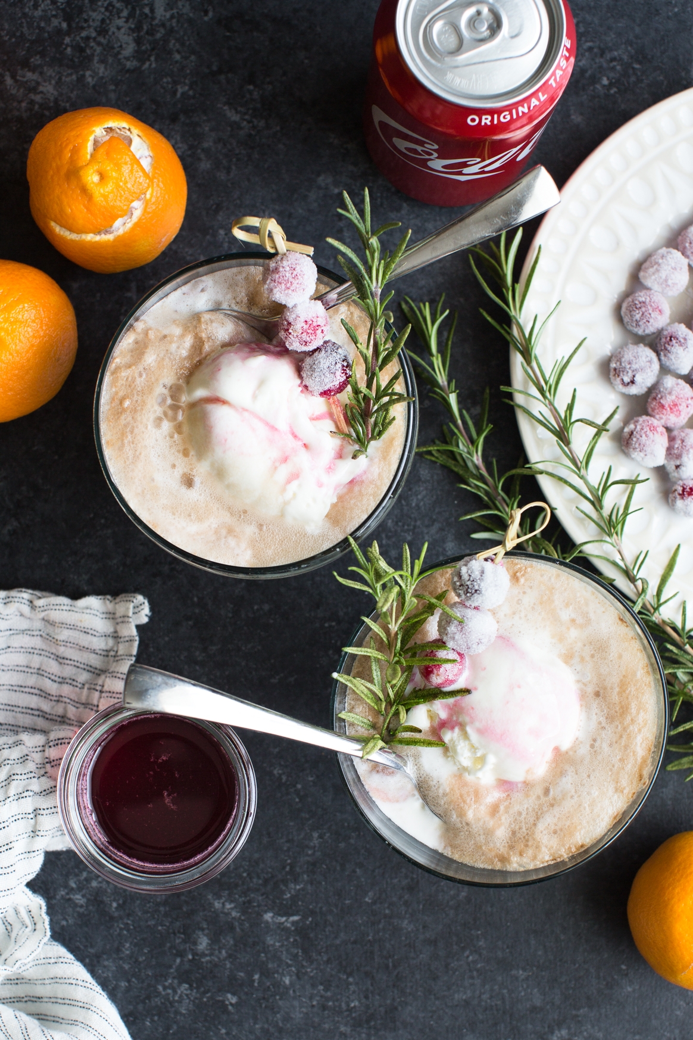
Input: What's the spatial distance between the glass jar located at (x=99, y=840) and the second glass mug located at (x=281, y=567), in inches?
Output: 5.2 inches
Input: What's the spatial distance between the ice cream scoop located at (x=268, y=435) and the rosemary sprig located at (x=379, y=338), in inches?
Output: 1.9 inches
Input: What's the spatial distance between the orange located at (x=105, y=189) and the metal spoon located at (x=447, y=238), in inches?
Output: 4.7 inches
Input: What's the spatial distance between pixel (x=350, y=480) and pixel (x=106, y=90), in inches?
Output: 7.7 inches
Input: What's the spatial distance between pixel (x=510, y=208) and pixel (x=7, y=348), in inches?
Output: 7.1 inches
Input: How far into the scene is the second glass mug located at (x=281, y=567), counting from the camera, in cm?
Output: 38.6 centimetres
